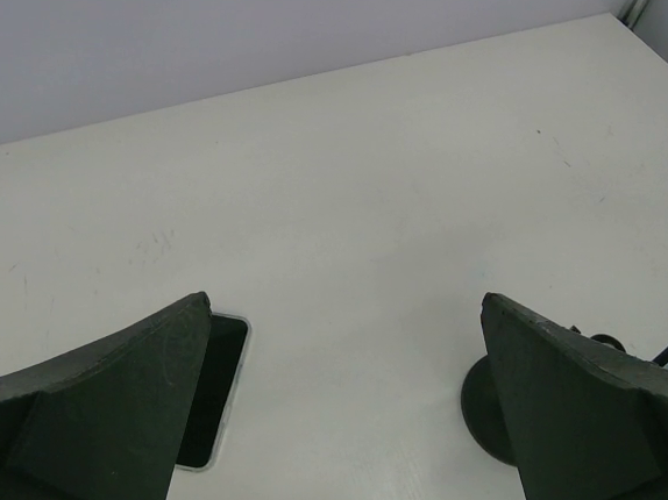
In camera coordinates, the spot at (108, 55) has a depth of five hundred eighty-one millimetres.
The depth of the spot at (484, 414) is four hundred thirty-four millimetres.
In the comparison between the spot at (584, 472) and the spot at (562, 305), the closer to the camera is the spot at (584, 472).
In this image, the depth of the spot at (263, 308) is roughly five hundred two millimetres.
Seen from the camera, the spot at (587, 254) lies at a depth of five hundred thirty-four millimetres.
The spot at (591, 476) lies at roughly eighty millimetres from the camera.
